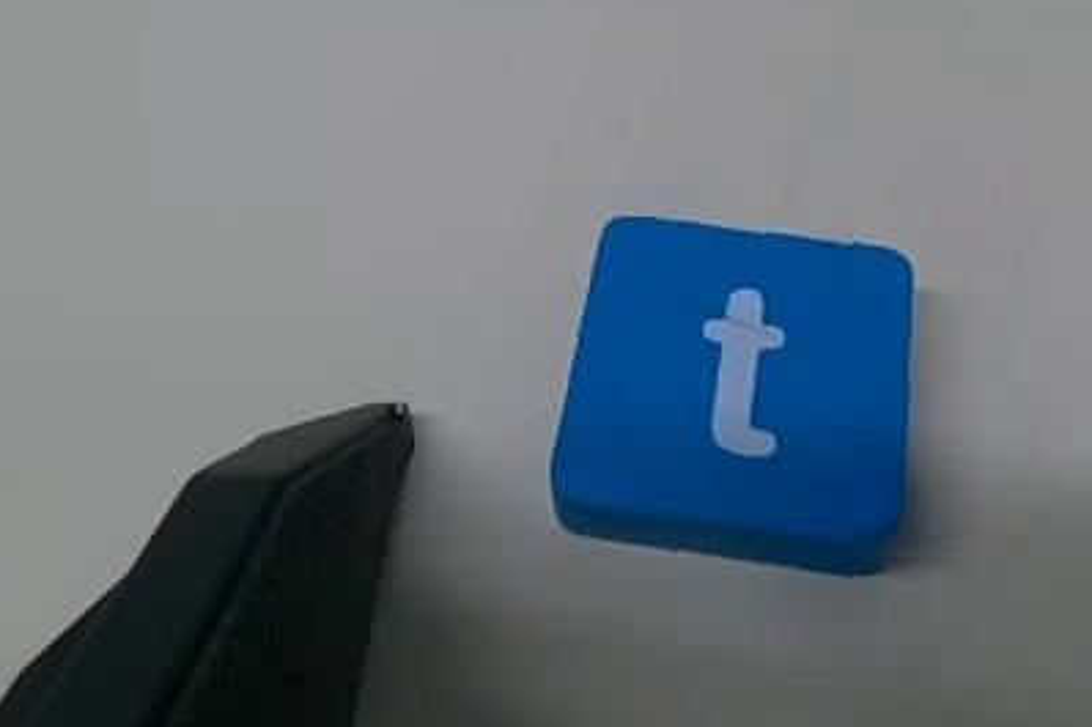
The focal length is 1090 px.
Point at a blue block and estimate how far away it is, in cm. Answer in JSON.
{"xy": [736, 418], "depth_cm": 9.3}
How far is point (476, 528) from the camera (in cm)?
9.9
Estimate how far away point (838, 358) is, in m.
0.096
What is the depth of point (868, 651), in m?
0.095
